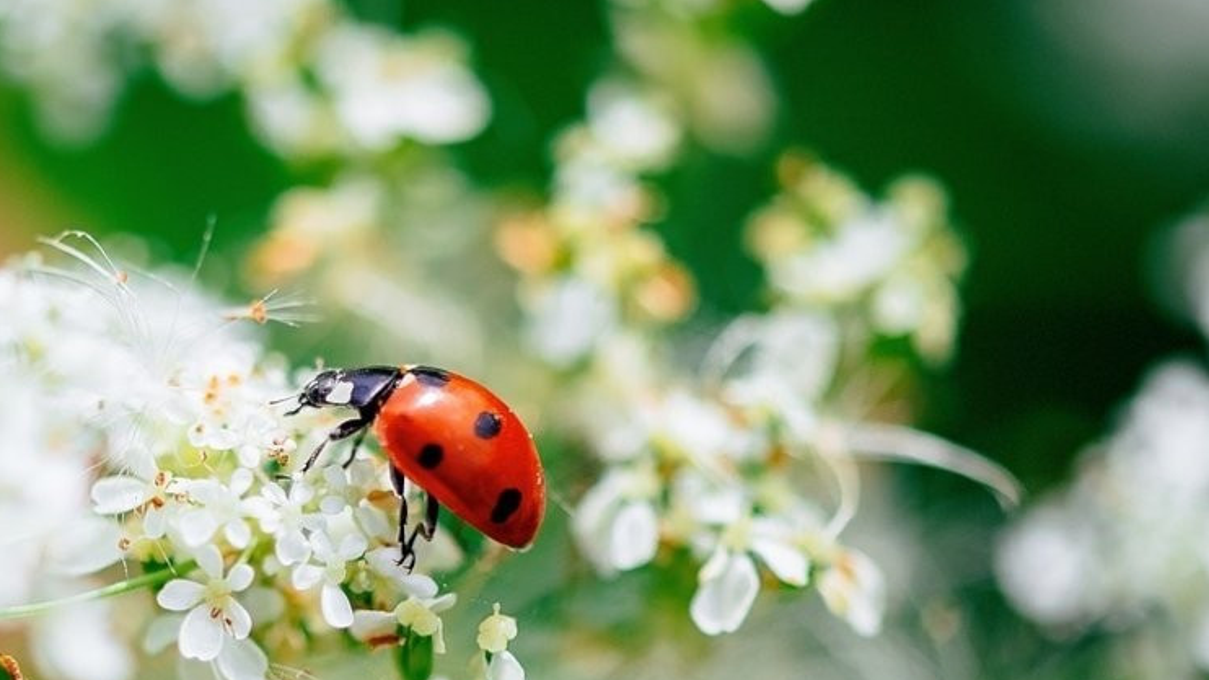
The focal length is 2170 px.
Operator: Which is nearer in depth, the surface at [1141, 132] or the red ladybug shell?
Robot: red ladybug shell
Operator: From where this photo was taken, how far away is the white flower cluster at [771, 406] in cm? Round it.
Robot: 7
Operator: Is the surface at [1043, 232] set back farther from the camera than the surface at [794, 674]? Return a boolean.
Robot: True
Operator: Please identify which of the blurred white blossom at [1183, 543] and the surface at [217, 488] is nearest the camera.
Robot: surface at [217, 488]
